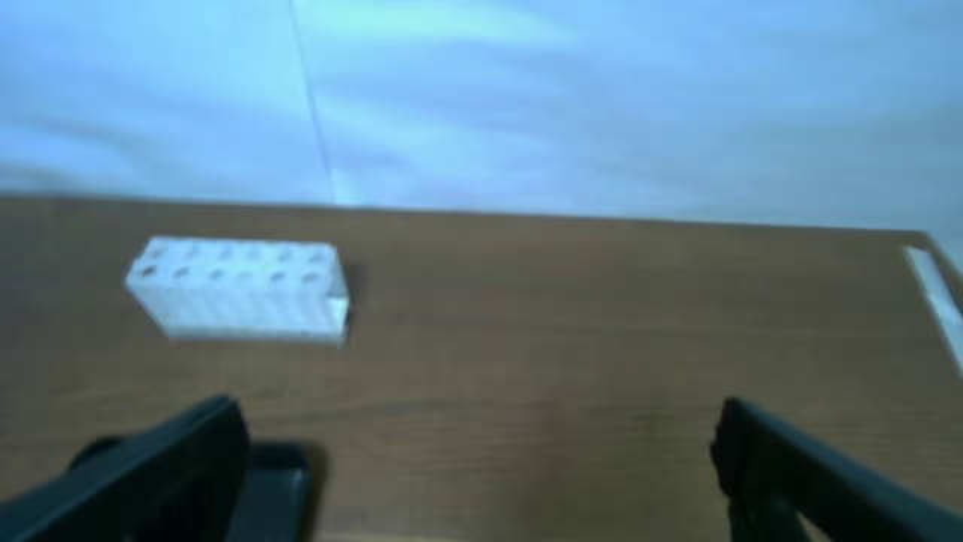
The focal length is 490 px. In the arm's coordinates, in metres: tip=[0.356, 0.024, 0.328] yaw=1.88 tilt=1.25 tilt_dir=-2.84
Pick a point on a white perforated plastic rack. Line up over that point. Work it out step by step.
White perforated plastic rack: pixel (221, 288)
Where the gripper would land: below the picture
Error right in the picture ≈ -0.231 m
Error up in the picture ≈ 0.243 m
Picture right, in the arm's axes = (cos(yaw), sin(yaw)) = (cos(1.88), sin(1.88)) = (-0.304, 0.953)
Picture up, in the arm's axes = (-sin(yaw), cos(yaw)) = (-0.953, -0.304)
Move = error right · picture right + error up · picture up = -0.231 · (-0.304, 0.953) + 0.243 · (-0.953, -0.304) = (-0.161, -0.294) m
Goal = tip + move = (0.356, 0.024) + (-0.161, -0.294) = (0.195, -0.270) m
Length of the move = √((-0.161)² + (-0.294)²) = 0.335 m
Lined up already (within 0.02 m)? 0.335 ≥ 0.02, so no
